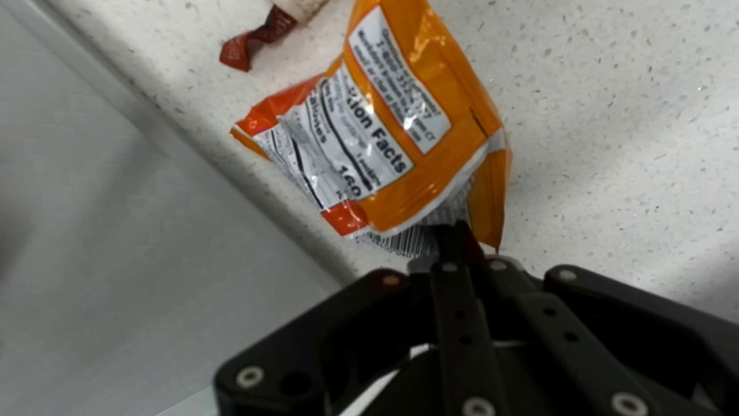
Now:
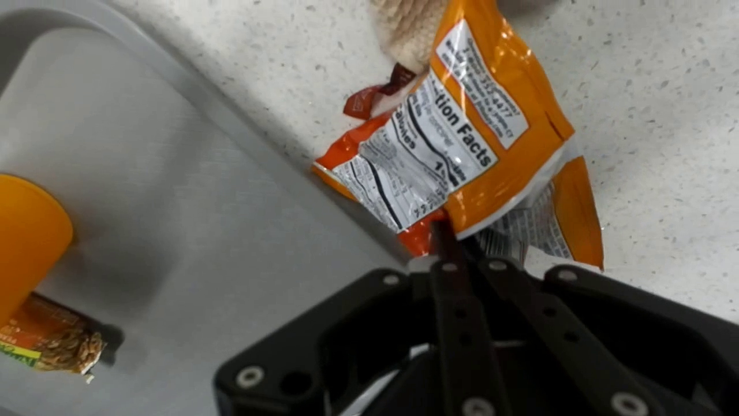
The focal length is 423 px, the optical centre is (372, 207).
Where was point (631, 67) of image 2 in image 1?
[515, 32]
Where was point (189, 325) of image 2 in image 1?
[54, 307]
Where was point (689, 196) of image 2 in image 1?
[574, 172]
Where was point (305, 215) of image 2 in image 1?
[182, 179]
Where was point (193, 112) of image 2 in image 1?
[42, 49]
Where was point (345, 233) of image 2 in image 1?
[228, 201]
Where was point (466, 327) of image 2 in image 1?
on the gripper
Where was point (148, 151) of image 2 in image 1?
out of view
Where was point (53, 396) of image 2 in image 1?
out of view
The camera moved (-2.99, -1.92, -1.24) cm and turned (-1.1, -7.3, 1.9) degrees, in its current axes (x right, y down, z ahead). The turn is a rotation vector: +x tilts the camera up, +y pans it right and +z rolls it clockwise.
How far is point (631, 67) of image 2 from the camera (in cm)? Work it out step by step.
Match in image 1: (515, 32)
Lens distortion: small
Corrected for the turn = (515, 32) rotated by (1.1, 7.3, -1.9) degrees = (573, 7)
Parallax in y = 7 − 67 = -60 px
Pixels from centre = 7 − 207 = -200 px
Depth = (focal length × move down − pixels from centre × move ahead) / parallax = (423 × (-1.92) − (-200) × (-1.24)) / (-60) = (-812.16 − 248) / (-60) = -1060.16 / (-60) = 17.7 cm
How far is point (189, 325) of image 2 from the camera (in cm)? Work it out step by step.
Match in image 1: (54, 307)
Lens distortion: small
Corrected for the turn = (54, 307) rotated by (1.1, 7.3, -1.9) degrees = (135, 300)
Parallax in x = 135 − 189 = -54 px
Pixels from centre = 135 − 372 = -237 px
Depth = (focal length × move right − pixels from centre × move ahead) / parallax = (423 × (-2.99) − (-237) × (-1.24)) / (-54) = (-1264.77 − 293.88) / (-54) = -1558.65 / (-54) = 28.9 cm
